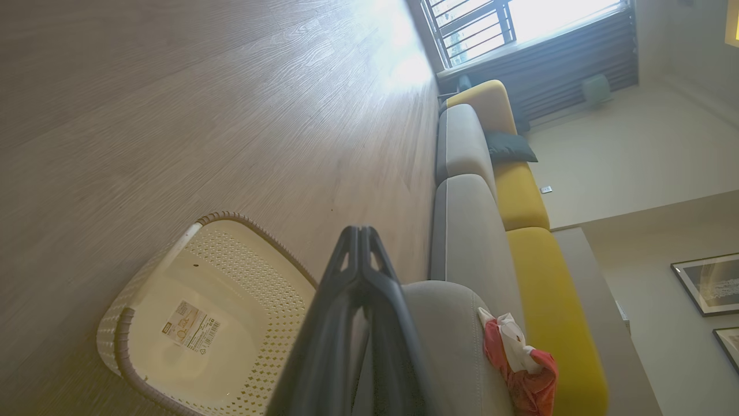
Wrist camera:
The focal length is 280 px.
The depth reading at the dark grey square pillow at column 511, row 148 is 2.57 metres.
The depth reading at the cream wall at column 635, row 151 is 2.49 metres.
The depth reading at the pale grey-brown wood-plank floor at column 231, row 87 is 0.66 metres.
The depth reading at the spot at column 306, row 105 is 0.90 metres.
